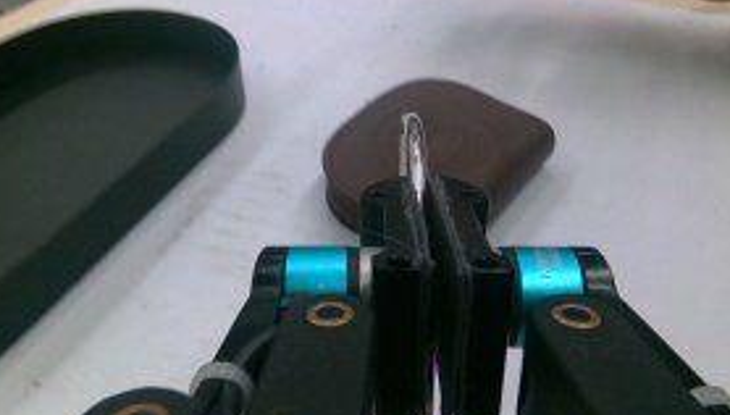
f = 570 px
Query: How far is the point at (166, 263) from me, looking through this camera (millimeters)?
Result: Approximately 250 millimeters
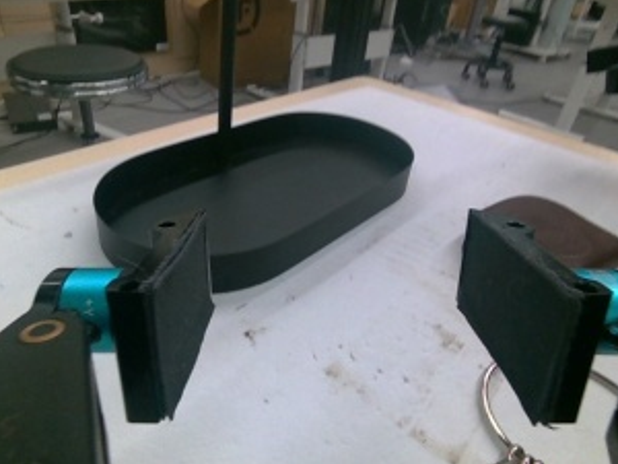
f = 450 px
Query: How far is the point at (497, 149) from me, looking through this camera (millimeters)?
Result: Approximately 529 millimeters
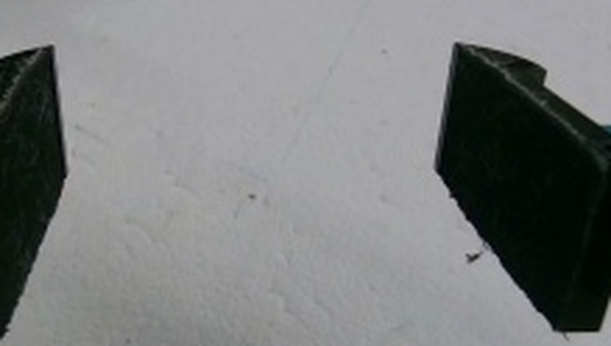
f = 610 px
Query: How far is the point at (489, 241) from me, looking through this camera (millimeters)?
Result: Approximately 104 millimeters
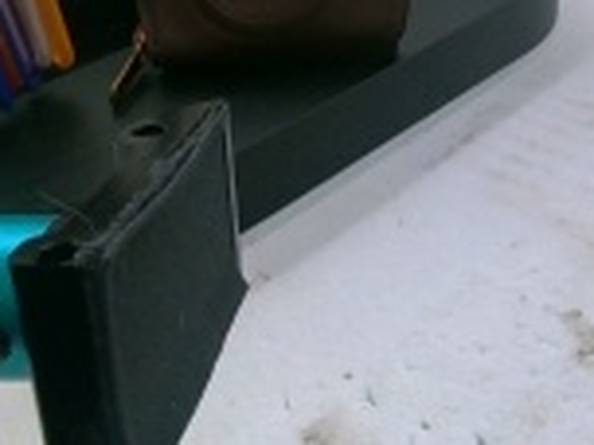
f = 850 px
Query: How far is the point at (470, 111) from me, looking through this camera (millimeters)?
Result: Approximately 313 millimeters
